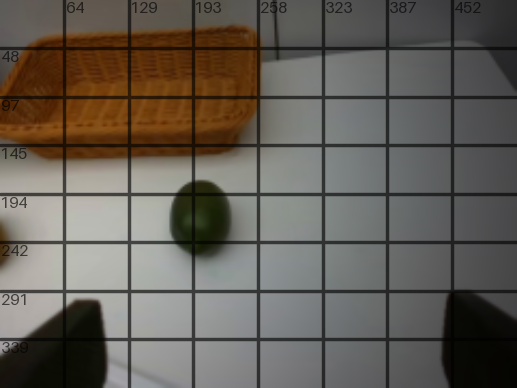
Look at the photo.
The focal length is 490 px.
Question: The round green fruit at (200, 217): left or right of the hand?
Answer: left

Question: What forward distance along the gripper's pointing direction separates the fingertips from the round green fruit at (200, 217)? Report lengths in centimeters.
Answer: 27.9

